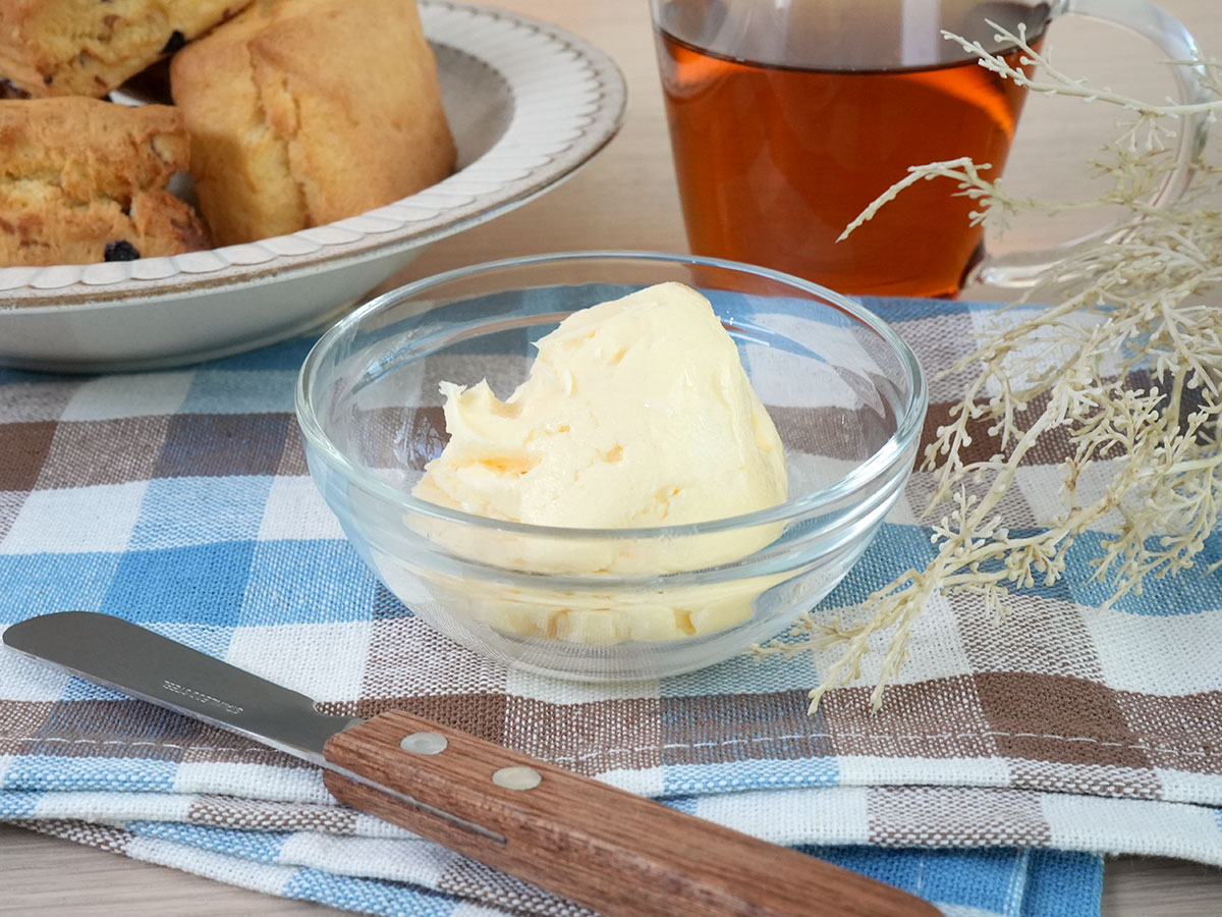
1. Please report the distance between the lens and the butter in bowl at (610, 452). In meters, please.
0.304
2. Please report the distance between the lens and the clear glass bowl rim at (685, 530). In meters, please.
0.276
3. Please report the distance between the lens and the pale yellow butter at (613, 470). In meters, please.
0.301
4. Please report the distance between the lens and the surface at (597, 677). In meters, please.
0.310
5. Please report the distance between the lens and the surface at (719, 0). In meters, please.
0.408
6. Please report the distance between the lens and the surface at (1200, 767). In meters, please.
0.291
